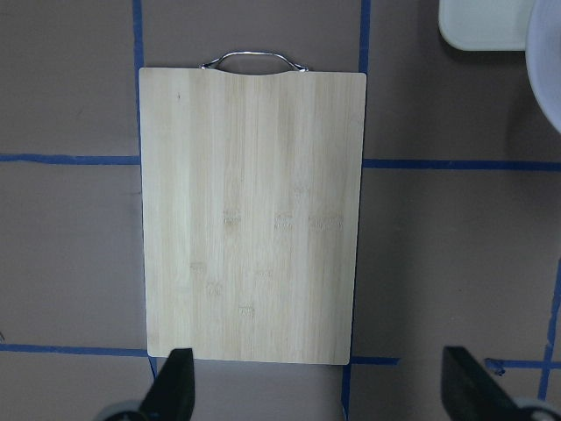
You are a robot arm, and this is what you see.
1. What's the distance to the spot at (42, 306) from the camera position? Answer in a sentence.
The camera is separated from the spot at (42, 306) by 49.8 cm.
2. Say whether the spot at (506, 118) is located less than 63 cm from the camera that shot this. True or false?
true
3. Give me the range from the camera to the spot at (120, 232). Answer in a sentence.
Seen from the camera, the spot at (120, 232) lies at a depth of 47.7 cm.
4. I want to know how far the spot at (368, 374) is from the camera. Tell me briefly.
The scene depth at the spot at (368, 374) is 49.7 cm.
5. What's the depth of the spot at (379, 294) in this frame? Answer in a sentence.
From where the picture was taken, the spot at (379, 294) is about 47.9 cm away.
6. Find the depth of the spot at (514, 258). Answer in a sentence.
From the viewpoint of this photo, the spot at (514, 258) is 46.3 cm away.
7. Depth reading at the spot at (541, 231)? Answer in a sentence.
Measured from the camera, the spot at (541, 231) is 45.6 cm away.
